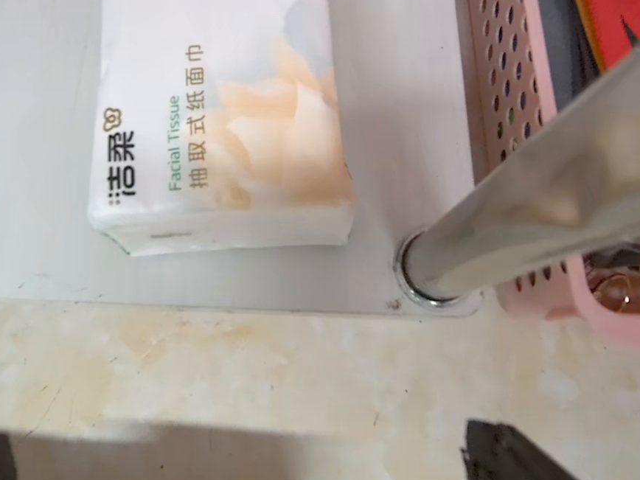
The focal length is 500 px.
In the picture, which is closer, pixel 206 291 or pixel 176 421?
pixel 206 291

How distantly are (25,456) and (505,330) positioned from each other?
25.2 cm

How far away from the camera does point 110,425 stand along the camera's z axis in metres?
0.248

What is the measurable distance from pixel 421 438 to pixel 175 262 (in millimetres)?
146

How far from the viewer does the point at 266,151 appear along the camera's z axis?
0.521 ft

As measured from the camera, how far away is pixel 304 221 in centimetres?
17.3

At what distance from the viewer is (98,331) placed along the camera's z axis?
25.7cm

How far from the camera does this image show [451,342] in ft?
0.900

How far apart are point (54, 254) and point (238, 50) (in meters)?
0.114

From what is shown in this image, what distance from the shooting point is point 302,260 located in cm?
21.0

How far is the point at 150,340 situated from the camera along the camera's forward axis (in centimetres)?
25.9

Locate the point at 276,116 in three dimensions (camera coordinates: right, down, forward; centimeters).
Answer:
(-1.6, -3.9, 16.3)

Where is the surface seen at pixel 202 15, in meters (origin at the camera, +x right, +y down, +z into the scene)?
(-0.042, -0.074, 0.165)

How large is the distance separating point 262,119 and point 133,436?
0.174 meters

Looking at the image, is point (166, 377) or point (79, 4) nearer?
point (79, 4)

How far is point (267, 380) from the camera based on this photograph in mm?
261

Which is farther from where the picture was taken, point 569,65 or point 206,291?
point 569,65

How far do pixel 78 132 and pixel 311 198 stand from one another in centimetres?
12.2

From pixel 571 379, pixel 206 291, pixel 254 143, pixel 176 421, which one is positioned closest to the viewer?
pixel 254 143

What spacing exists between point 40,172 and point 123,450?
0.136m

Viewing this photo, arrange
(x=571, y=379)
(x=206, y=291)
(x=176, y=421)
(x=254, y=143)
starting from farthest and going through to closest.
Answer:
(x=571, y=379) → (x=176, y=421) → (x=206, y=291) → (x=254, y=143)

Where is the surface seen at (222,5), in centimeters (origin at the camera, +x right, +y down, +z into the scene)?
(-3.5, -7.8, 16.6)

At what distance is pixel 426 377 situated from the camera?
10.60 inches
